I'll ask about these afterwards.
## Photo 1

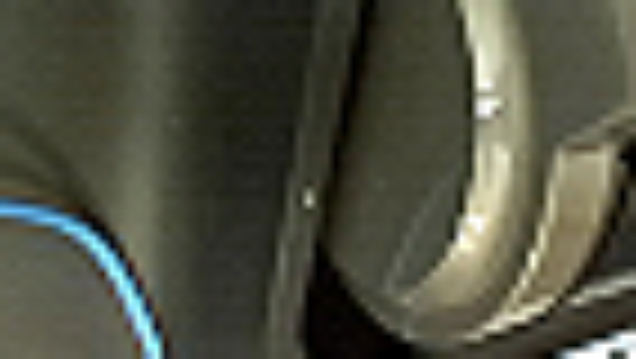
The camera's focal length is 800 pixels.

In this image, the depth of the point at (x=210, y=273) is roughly 9.1 inches.
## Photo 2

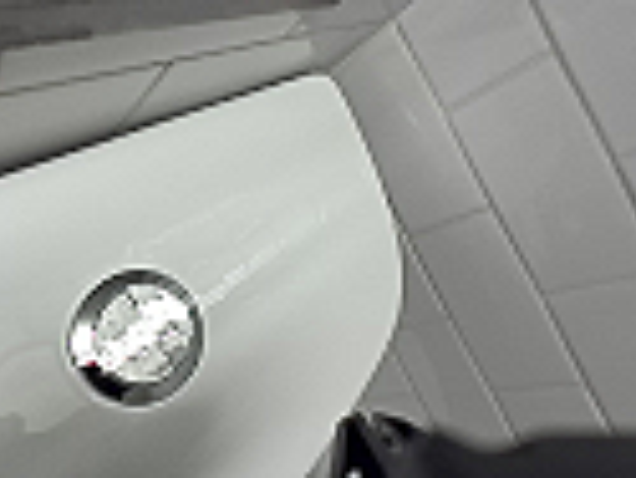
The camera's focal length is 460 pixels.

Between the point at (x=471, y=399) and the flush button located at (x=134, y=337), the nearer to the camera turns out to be the flush button located at (x=134, y=337).
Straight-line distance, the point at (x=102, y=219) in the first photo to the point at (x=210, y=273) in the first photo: 1.3 inches.
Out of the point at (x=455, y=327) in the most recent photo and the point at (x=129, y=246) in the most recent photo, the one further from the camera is the point at (x=455, y=327) in the most recent photo.
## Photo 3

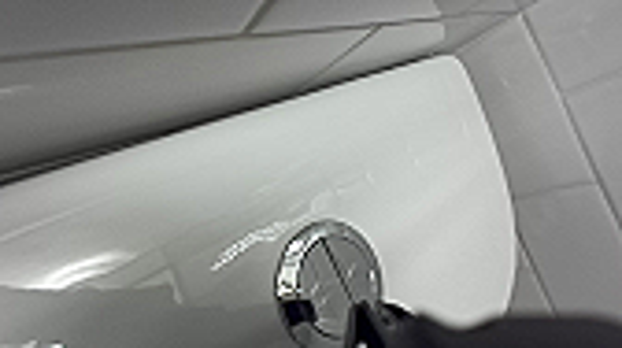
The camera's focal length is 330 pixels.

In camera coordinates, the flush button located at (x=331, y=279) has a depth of 5.9 inches.
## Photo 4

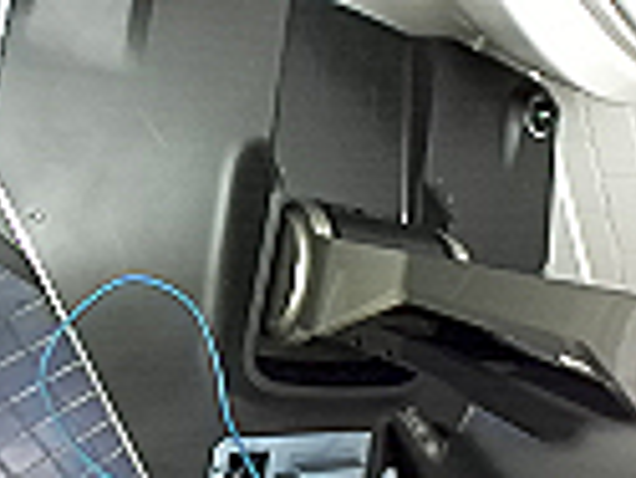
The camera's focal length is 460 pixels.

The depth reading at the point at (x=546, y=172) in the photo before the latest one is 11.8 inches.
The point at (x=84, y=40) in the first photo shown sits 7.9 inches from the camera.
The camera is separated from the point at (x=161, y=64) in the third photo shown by 3.7 inches.
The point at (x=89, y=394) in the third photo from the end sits 6.8 inches from the camera.
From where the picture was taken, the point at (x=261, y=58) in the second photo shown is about 10.2 inches away.
